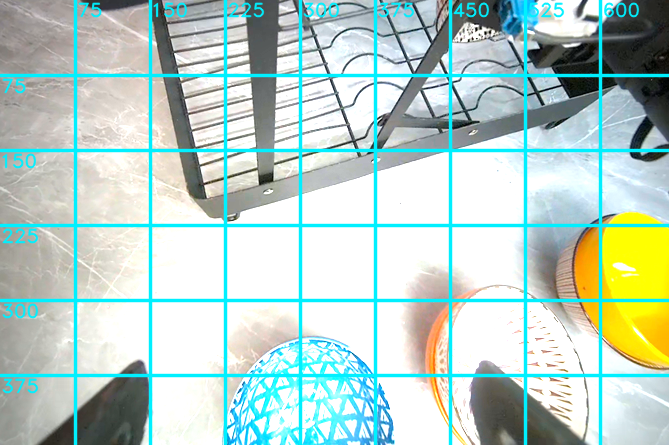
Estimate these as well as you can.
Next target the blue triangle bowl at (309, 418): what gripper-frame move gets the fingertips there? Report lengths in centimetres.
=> left: 0.3 cm; down: 18.3 cm; forward: 9.7 cm
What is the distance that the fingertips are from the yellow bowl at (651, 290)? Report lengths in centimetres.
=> 35.2 cm
